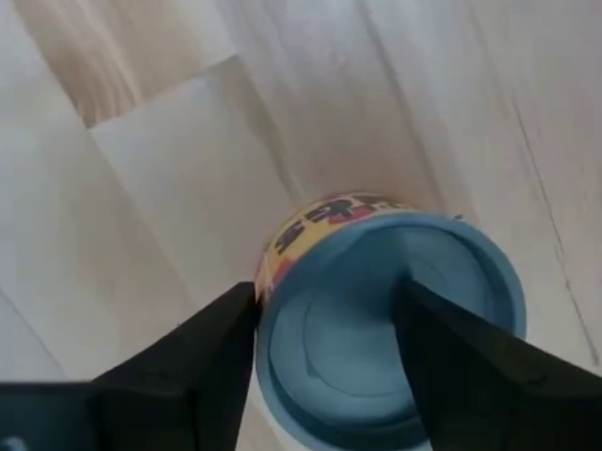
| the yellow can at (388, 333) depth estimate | 104 mm |
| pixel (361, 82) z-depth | 106 mm |
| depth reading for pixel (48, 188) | 102 mm |
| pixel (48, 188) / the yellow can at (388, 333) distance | 91 mm |
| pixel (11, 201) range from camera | 102 mm |
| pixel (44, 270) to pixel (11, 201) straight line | 19 mm |
